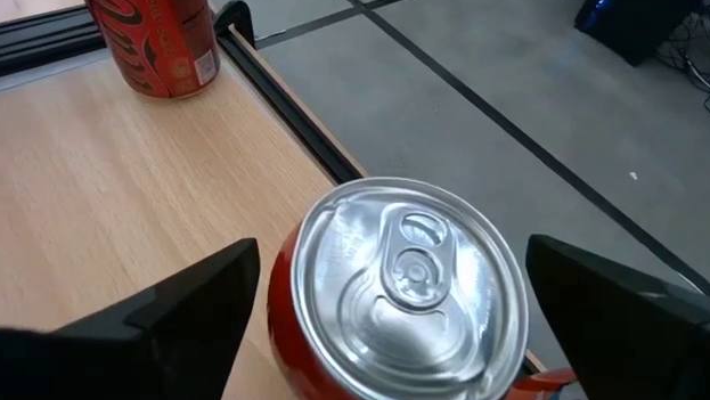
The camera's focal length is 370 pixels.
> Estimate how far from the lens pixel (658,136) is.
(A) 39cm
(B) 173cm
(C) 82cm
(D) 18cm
B
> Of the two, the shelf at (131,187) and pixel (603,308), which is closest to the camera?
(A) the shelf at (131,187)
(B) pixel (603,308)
B
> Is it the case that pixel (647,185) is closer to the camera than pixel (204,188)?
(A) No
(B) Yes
A
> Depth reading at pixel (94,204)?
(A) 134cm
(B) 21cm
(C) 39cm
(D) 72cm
B
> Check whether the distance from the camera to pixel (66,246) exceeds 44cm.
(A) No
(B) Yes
A
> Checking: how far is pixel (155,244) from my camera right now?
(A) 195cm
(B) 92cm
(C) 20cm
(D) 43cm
C
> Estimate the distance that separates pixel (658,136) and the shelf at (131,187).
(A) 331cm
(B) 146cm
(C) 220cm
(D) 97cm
C
